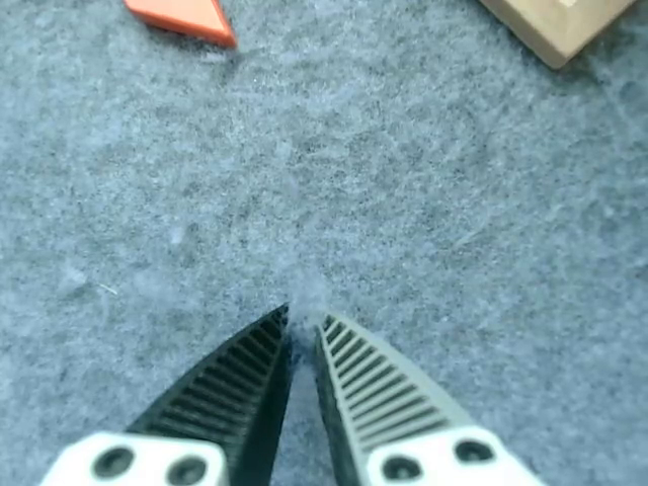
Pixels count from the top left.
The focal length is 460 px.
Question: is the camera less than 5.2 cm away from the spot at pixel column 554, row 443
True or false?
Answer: False

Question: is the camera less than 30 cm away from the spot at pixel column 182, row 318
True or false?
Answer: True

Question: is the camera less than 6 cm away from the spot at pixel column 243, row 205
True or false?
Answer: False

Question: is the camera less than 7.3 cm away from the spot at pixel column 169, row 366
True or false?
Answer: False

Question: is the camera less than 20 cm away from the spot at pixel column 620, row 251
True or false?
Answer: True

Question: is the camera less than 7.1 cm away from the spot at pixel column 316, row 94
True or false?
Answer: False

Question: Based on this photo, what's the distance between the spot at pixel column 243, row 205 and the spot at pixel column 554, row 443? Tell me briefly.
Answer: 10.9 cm or so.

